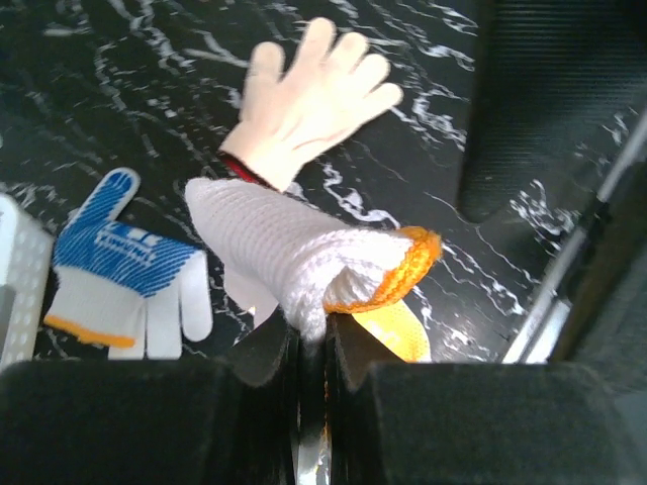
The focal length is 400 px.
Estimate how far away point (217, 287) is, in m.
0.358
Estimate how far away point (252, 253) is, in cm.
12.1
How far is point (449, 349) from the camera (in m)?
0.371
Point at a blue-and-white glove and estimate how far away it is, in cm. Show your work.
Pixel: (125, 253)
Edges: (65, 228), (205, 337)
Apparent span = sqrt((205 - 65)^2 + (337 - 228)^2) = 177 px
Physical span ≈ 15.6 cm
Distance = focal length * physical span / apparent span = 400 * 15.6 / 177 = 35.3 cm
